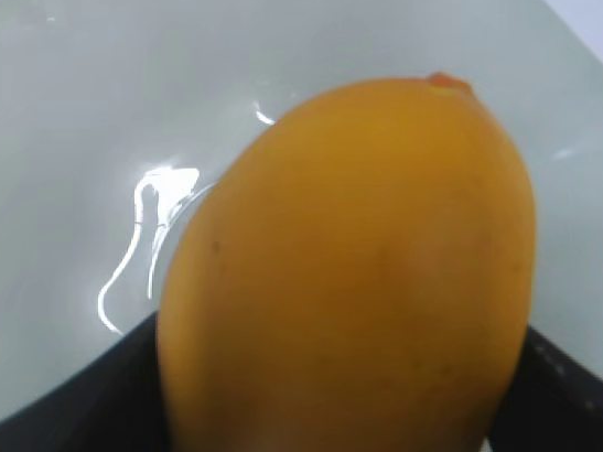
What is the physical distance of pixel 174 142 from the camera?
183mm

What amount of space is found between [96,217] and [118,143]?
0.085 feet

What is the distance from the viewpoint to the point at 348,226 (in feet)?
0.256

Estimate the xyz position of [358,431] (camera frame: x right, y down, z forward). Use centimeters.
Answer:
(0.8, 3.0, 8.0)

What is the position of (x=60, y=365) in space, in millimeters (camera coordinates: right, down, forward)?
(-75, 43, 175)

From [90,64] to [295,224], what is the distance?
102mm

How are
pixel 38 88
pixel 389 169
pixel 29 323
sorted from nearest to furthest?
pixel 389 169 < pixel 38 88 < pixel 29 323

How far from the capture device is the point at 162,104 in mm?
172

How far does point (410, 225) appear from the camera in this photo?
0.258 feet

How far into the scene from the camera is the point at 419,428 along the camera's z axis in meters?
0.081

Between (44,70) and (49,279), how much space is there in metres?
0.066

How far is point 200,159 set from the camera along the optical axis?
18.3 centimetres

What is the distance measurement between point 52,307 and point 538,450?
0.478ft

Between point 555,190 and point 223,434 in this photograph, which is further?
point 555,190

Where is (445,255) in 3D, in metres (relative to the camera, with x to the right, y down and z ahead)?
(0.021, 0.004, 0.080)

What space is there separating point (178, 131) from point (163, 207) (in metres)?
0.026

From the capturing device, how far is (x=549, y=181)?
0.163 m

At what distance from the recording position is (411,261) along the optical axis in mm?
78

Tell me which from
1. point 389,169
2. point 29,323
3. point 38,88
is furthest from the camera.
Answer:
point 29,323

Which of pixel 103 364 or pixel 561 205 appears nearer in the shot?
pixel 103 364

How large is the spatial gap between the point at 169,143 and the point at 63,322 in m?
0.066

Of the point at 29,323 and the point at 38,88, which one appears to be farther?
the point at 29,323

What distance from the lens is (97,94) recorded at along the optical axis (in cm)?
15.9
